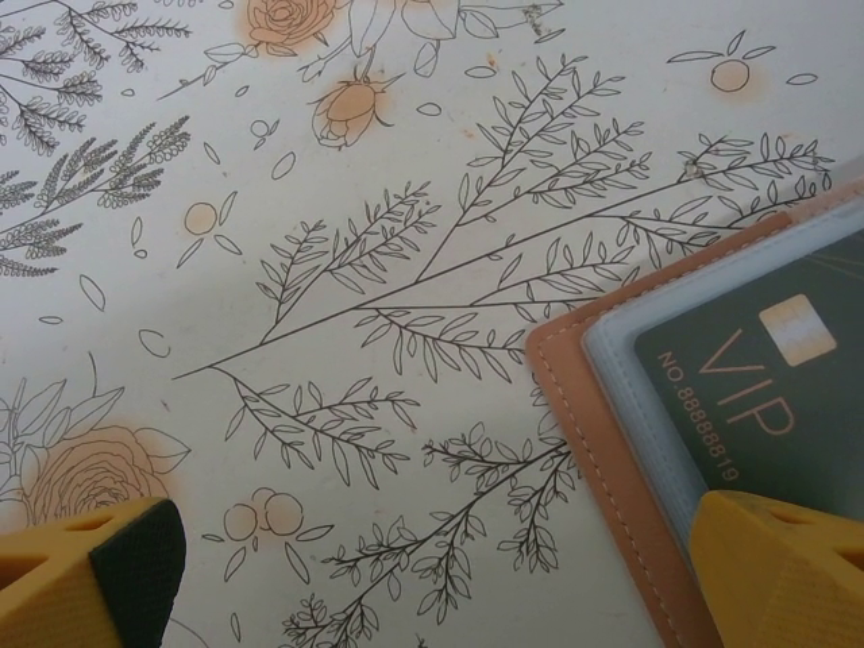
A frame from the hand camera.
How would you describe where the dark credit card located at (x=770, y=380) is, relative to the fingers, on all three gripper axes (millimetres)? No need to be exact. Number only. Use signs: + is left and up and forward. (-59, 23, 11)
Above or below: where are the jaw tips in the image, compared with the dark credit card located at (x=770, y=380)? below
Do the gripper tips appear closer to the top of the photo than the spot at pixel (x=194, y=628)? yes
